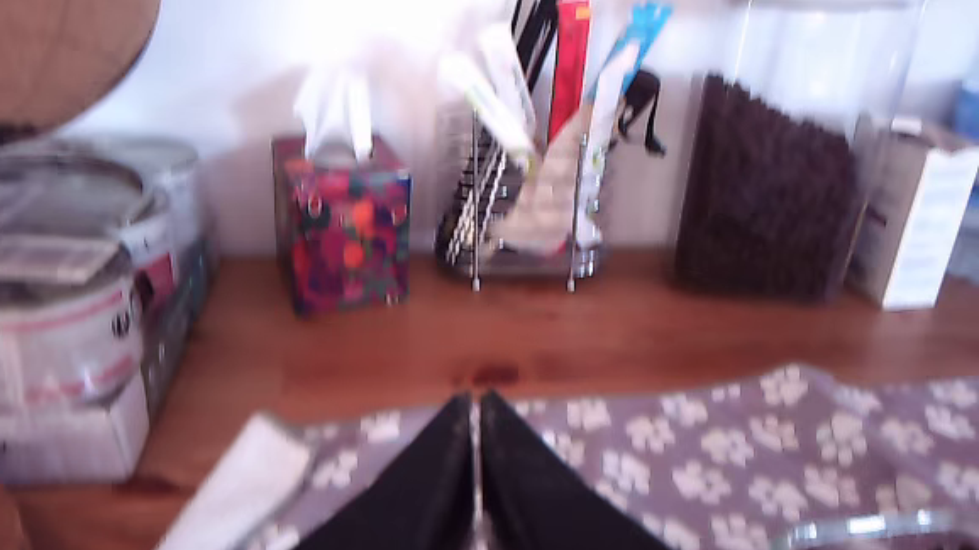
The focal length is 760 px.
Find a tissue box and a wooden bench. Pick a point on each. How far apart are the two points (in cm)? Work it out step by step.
Tissue box: pixel (344, 232), depth ≈ 60.6 cm
Wooden bench: pixel (573, 332), depth ≈ 61.9 cm
Offset across the image ≈ 20.0 cm
Depth offset = 61.9 − 60.6 = 1.3 cm
Total distance = √(offset across the image² + depth offset²) = √(20.0² + 1.3²) = 20.0 cm
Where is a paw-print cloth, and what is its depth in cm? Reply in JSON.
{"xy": [776, 427], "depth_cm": 51.1}
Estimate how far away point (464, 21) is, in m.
0.669
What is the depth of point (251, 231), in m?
0.730
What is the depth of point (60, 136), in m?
0.657
